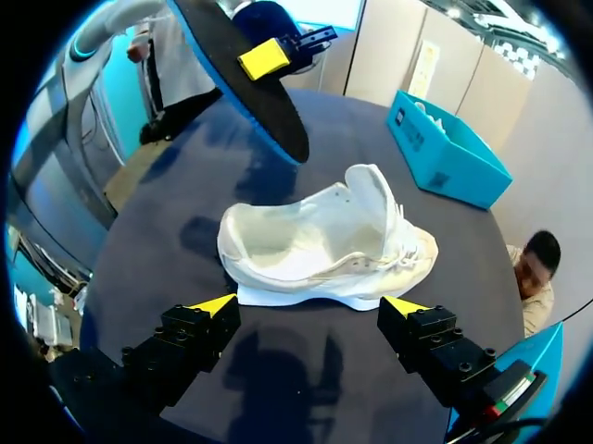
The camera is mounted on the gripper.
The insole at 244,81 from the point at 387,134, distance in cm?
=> 57.2 centimetres.
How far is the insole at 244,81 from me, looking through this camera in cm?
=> 8.6 centimetres.
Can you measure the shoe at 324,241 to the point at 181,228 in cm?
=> 22.9 centimetres.
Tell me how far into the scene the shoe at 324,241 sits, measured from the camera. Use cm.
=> 21.9 centimetres.
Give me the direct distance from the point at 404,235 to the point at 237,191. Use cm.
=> 27.1 centimetres.
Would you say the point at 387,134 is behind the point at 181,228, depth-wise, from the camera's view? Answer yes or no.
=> Yes.
